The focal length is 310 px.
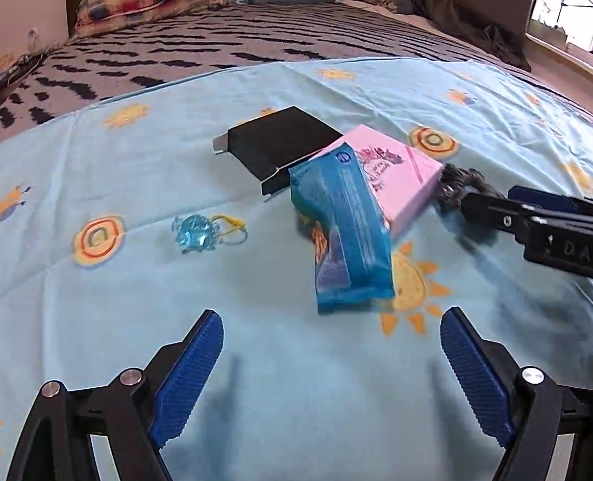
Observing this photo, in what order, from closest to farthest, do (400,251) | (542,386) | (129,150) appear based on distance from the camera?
(542,386)
(400,251)
(129,150)

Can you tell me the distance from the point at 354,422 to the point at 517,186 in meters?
0.202

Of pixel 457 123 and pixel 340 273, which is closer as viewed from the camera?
pixel 340 273

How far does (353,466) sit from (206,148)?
251mm

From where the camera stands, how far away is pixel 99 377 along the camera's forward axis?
12.3 cm

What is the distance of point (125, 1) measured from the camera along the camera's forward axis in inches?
34.25

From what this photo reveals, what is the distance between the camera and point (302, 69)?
0.404m

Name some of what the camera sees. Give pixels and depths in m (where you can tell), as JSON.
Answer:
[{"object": "light blue sheet", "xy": [78, 308], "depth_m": 0.147}, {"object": "pink box", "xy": [397, 175], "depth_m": 0.192}, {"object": "metal rack", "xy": [584, 7]}, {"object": "small blue crumpled wrapper", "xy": [194, 232], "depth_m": 0.189}, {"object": "black box", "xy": [277, 142], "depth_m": 0.231}, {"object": "striped grey cover", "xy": [256, 38], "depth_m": 0.570}]

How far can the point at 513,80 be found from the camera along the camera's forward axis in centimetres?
54.2

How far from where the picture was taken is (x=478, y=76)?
0.496m

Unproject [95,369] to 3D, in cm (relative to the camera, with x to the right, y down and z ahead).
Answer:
(-10.3, 6.5, 12.5)

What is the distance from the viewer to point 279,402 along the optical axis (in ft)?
0.404

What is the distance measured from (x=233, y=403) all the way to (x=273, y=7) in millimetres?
1367

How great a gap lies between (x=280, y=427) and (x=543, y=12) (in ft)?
6.682

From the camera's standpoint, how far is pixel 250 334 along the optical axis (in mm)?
145

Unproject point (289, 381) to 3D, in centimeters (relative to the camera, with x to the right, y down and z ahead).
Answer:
(-0.5, 6.3, 13.0)

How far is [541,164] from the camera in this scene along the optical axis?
246 millimetres

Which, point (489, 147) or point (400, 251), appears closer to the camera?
point (400, 251)
